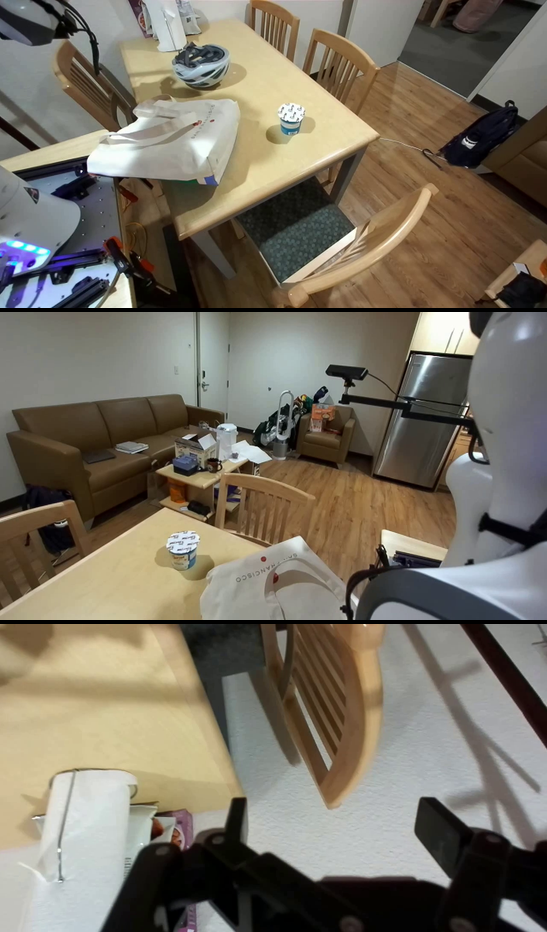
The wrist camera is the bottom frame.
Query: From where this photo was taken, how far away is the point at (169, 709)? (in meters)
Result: The camera is 0.498 meters from the point at (169, 709).
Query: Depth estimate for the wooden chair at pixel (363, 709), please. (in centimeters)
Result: The camera is 41.4 centimeters from the wooden chair at pixel (363, 709).
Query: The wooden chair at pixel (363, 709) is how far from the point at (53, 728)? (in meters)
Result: Approximately 0.472 meters.
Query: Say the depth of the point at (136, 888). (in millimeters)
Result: Roughly 90 millimeters from the viewpoint.
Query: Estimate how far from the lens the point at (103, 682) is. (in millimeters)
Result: Somewhere near 432 millimeters.
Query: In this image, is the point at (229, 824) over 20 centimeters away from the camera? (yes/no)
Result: no
